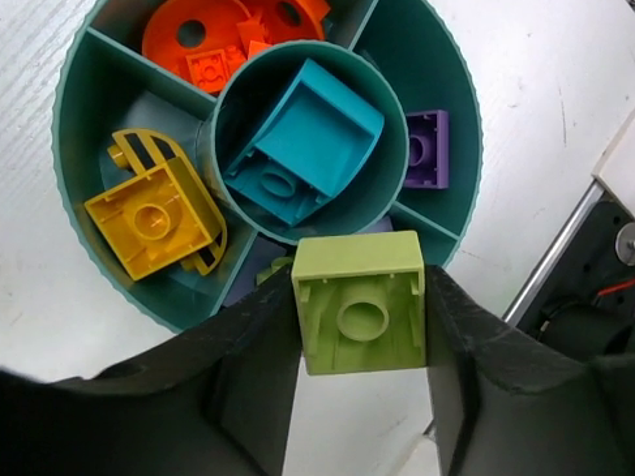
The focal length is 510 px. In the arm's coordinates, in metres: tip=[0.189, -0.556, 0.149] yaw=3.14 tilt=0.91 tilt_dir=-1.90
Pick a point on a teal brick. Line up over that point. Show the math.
Teal brick: at (301, 146)
Where the gripper would land: (360, 274)
Gap right in the picture ≈ -0.013 m
Gap up in the picture ≈ 0.038 m
Picture right, in the arm's axes = (cos(yaw), sin(yaw)) = (cos(3.14), sin(3.14)) = (-1.000, 0.002)
Picture up, in the arm's axes = (-sin(yaw), cos(yaw)) = (-0.002, -1.000)
Move = gap right × picture right + gap up × picture up = -0.013 × (-1.000, 0.002) + 0.038 × (-0.002, -1.000) = (0.013, -0.038) m
Target = tip + move = (0.189, -0.556) + (0.013, -0.038) = (0.202, -0.594) m
Length of the move = √(0.013² + (-0.038)²) = 0.040 m
Already lined up (within 0.02 m)? 0.040 ≥ 0.02, so no
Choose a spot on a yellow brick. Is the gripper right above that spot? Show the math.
Yellow brick: at (155, 218)
Where the gripper would land: (360, 274)
Gap right in the picture ≈ -0.057 m
Gap up in the picture ≈ 0.016 m
Picture right, in the arm's axes = (cos(yaw), sin(yaw)) = (cos(3.14), sin(3.14)) = (-1.000, 0.002)
Picture up, in the arm's axes = (-sin(yaw), cos(yaw)) = (-0.002, -1.000)
Move = gap right × picture right + gap up × picture up = -0.057 × (-1.000, 0.002) + 0.016 × (-0.002, -1.000) = (0.057, -0.016) m
Target = tip + move = (0.189, -0.556) + (0.057, -0.016) = (0.246, -0.572) m
Length of the move = √(0.057² + (-0.016)²) = 0.059 m
Lined up (within 0.02 m)? 0.059 ≥ 0.02, so no
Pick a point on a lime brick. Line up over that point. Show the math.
Lime brick: at (359, 318)
Where the gripper would land: (360, 274)
Gap right in the picture ≈ -0.006 m
Gap up in the picture ≈ -0.010 m
Picture right, in the arm's axes = (cos(yaw), sin(yaw)) = (cos(3.14), sin(3.14)) = (-1.000, 0.002)
Picture up, in the arm's axes = (-sin(yaw), cos(yaw)) = (-0.002, -1.000)
Move = gap right × picture right + gap up × picture up = -0.006 × (-1.000, 0.002) + (-0.010) × (-0.002, -1.000) = (0.006, 0.010) m
Target = tip + move = (0.189, -0.556) + (0.006, 0.010) = (0.195, -0.546) m
Length of the move = √(0.006² + 0.010²) = 0.012 m
Already lined up (within 0.02 m)? 0.012 < 0.02, so yes
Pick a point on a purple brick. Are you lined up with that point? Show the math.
Purple brick: at (427, 149)
Where the gripper would land: (360, 274)
Gap right in the picture ≈ 0.047 m
Gap up in the picture ≈ 0.041 m
Picture right, in the arm's axes = (cos(yaw), sin(yaw)) = (cos(3.14), sin(3.14)) = (-1.000, 0.002)
Picture up, in the arm's axes = (-sin(yaw), cos(yaw)) = (-0.002, -1.000)
Move = gap right × picture right + gap up × picture up = 0.047 × (-1.000, 0.002) + 0.041 × (-0.002, -1.000) = (-0.047, -0.041) m
Target = tip + move = (0.189, -0.556) + (-0.047, -0.041) = (0.142, -0.597) m
Length of the move = √((-0.047)² + (-0.041)²) = 0.062 m
Lined up (within 0.02 m)? 0.062 ≥ 0.02, so no
